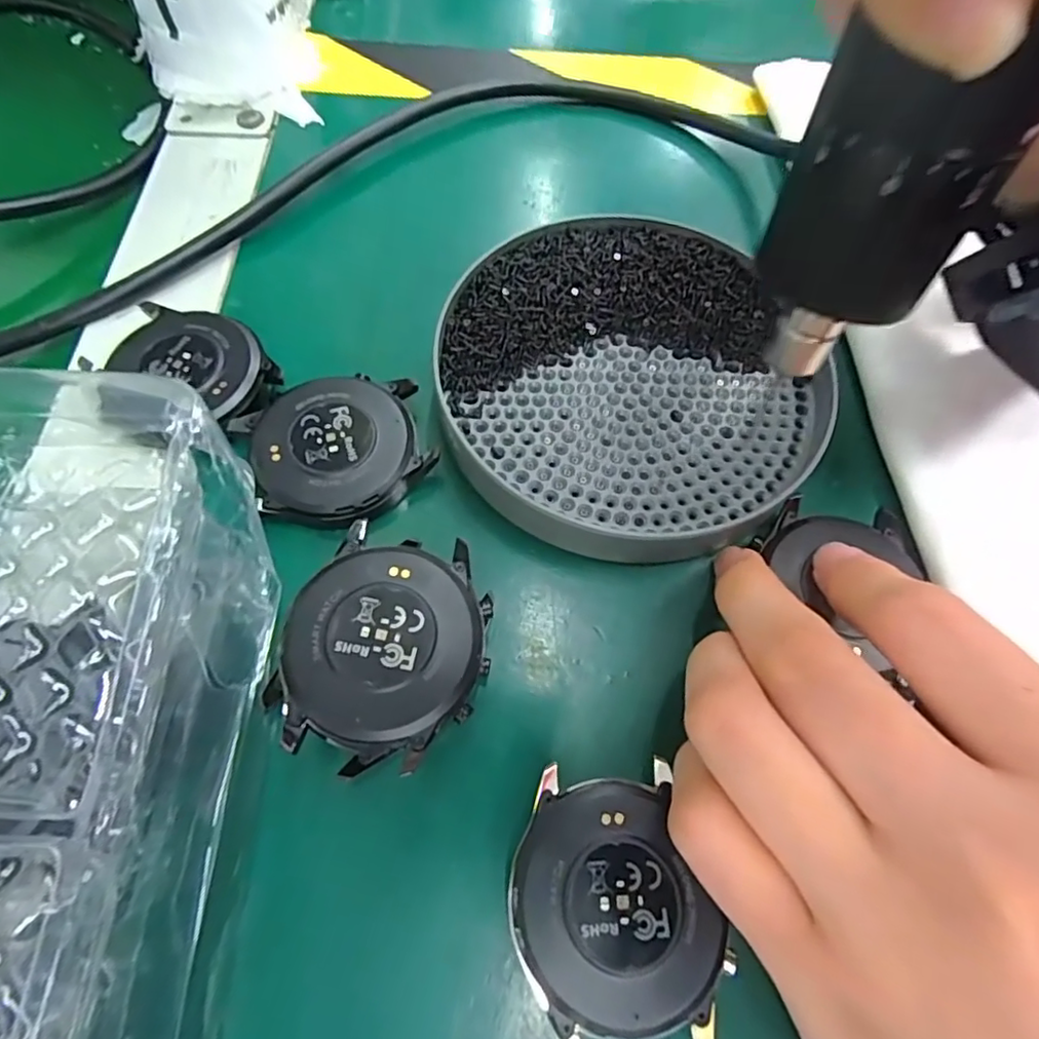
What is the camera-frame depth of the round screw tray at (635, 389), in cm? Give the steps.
Edge pixels: (435, 389), (838, 389)
Real size across the line of sight ≈ 11.9 cm
Size in the image = 838 − 435 = 403 px
Focal length ≈ 610 px
Depth = focal length × real size / size in the image = 610 × 11.9 / 403 = 18.0 cm
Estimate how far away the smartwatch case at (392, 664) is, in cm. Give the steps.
Edge pixels: (359, 519), (357, 776)
Real size across the line of sight ≈ 5.8 cm
Size in the image = √((359 − 357)² + (776 − 519)²) = 257 px
Depth = focal length × real size / size in the image = 610 × 5.8 / 257 = 13.8 cm
